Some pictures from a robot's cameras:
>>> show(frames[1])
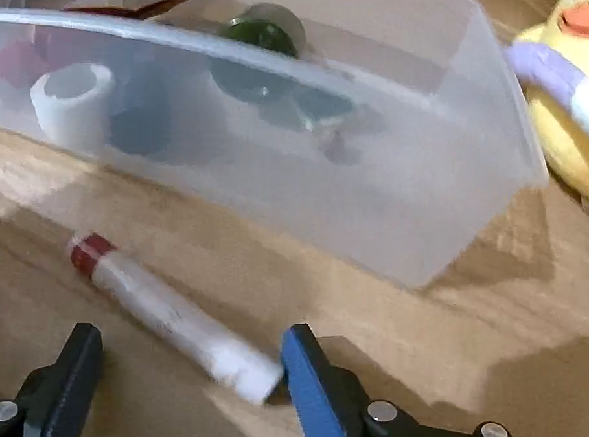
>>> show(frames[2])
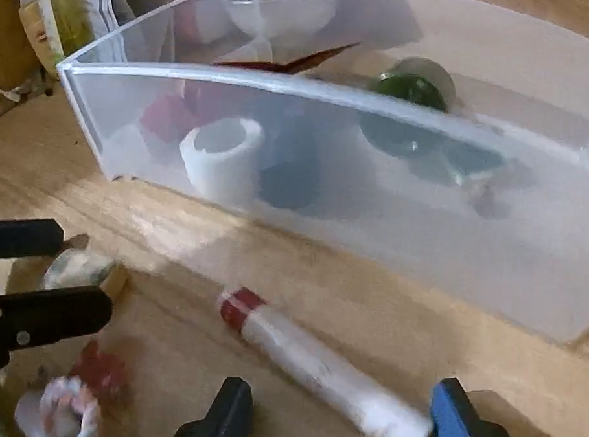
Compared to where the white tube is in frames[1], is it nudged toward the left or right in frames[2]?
Right.
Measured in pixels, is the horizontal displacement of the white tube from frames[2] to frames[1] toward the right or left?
Left.
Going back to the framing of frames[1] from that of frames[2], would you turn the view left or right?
Right.
